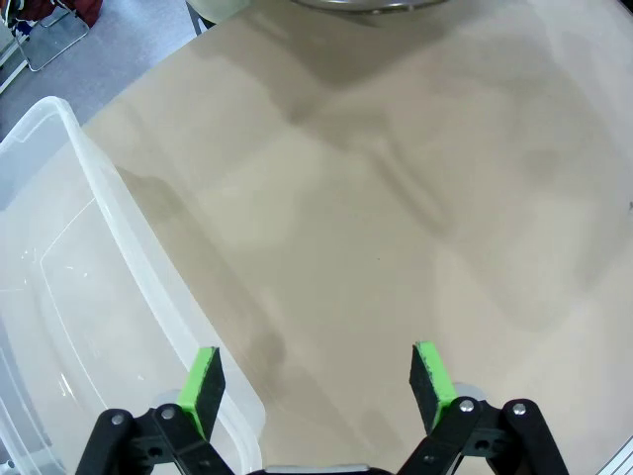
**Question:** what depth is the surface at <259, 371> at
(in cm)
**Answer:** It's roughly 25.5 cm from the lens.

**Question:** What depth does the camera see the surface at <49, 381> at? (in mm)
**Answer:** Somewhere near 274 mm.

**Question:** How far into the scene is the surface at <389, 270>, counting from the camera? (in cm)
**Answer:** Roughly 25.8 cm.

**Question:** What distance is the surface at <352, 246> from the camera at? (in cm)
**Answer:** Estimated at 26.4 cm.

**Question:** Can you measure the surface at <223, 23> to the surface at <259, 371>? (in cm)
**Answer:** ~34.3 cm

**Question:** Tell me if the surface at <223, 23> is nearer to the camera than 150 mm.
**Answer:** no

